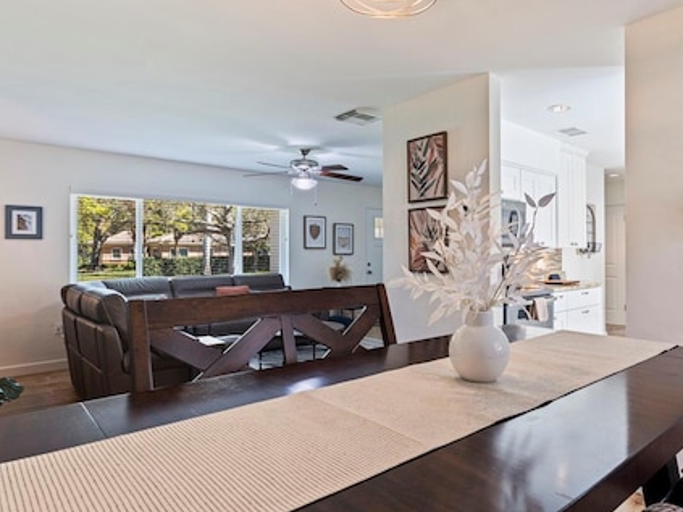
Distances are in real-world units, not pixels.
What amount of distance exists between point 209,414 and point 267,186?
620 centimetres

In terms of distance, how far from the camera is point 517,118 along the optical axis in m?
3.94

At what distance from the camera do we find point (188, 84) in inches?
134

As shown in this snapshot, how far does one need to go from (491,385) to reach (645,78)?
1968 millimetres

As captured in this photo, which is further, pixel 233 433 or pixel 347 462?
pixel 233 433

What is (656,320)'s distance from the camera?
6.86 feet

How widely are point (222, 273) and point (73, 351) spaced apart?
2605 mm

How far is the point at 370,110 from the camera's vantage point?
12.7ft

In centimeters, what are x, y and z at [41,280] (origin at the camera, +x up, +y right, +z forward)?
(-26, -316, 550)

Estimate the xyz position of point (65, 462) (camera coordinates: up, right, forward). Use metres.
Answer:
(-0.35, -0.45, 0.85)

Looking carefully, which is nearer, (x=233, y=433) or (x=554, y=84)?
(x=233, y=433)

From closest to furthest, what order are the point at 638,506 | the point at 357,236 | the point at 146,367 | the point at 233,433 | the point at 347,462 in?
the point at 347,462
the point at 233,433
the point at 146,367
the point at 638,506
the point at 357,236

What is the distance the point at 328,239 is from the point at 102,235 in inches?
124

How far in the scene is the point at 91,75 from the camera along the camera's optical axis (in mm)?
3293

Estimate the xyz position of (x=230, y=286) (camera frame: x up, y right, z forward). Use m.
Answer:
(-0.40, -1.41, 6.35)

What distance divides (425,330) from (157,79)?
256cm

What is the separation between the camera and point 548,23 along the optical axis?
222 centimetres

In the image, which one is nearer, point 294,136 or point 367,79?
point 367,79

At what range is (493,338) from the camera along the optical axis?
1.15 m

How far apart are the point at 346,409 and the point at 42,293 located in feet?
18.0

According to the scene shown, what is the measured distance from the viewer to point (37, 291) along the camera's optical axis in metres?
5.48

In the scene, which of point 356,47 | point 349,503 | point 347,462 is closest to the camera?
point 349,503

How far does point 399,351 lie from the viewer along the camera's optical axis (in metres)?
1.60
